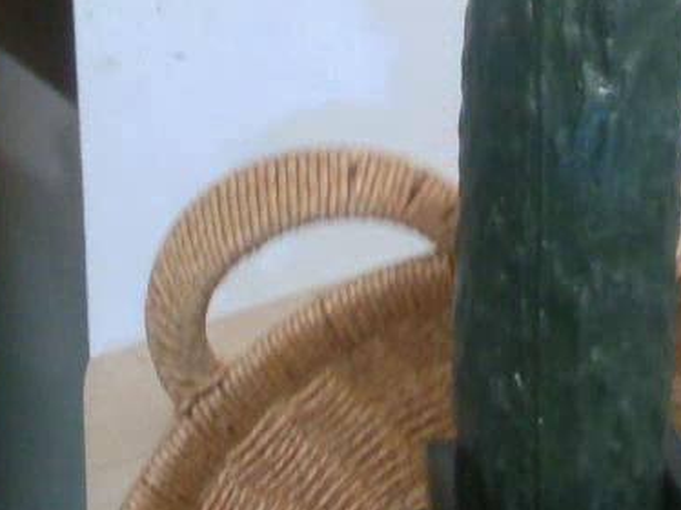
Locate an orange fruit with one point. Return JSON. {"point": null}
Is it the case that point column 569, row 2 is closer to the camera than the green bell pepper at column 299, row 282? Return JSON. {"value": null}
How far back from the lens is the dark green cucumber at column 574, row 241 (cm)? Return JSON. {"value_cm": 14.8}
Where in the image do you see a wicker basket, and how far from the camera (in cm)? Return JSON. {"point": [266, 478], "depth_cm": 35.1}
